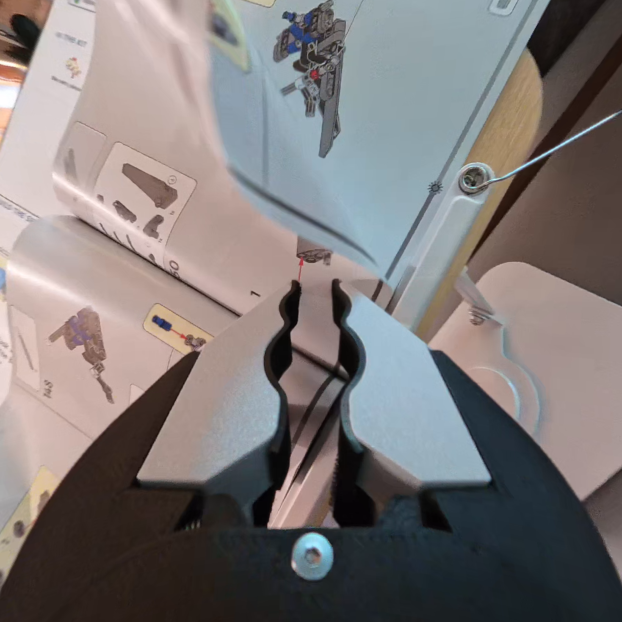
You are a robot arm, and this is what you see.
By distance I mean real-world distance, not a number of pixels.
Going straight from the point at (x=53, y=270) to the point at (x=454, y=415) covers twenty-one centimetres.
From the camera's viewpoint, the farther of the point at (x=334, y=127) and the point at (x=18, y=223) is the point at (x=18, y=223).
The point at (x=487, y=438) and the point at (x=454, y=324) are twenty-eight centimetres apart.
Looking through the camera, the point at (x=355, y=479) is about seven centimetres away.
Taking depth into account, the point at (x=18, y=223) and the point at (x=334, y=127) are twenty-two centimetres apart.
